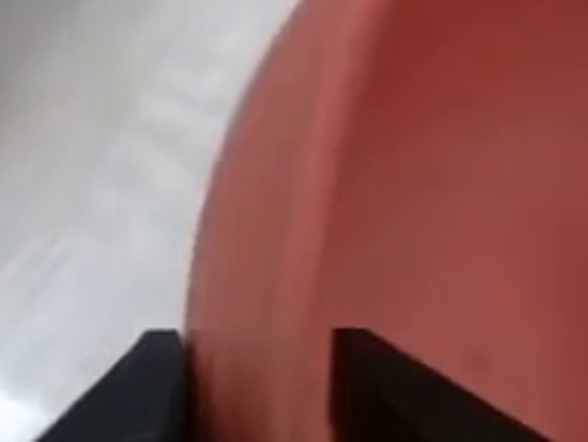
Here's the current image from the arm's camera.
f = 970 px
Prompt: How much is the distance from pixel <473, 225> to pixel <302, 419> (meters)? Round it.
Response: 0.09 meters

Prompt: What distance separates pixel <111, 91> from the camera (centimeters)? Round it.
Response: 36 centimeters

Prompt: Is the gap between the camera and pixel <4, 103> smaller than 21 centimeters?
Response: No

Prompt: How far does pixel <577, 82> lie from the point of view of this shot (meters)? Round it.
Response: 0.17 meters

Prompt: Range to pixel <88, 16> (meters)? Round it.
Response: 0.37 meters

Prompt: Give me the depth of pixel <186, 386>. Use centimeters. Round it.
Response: 9 centimeters

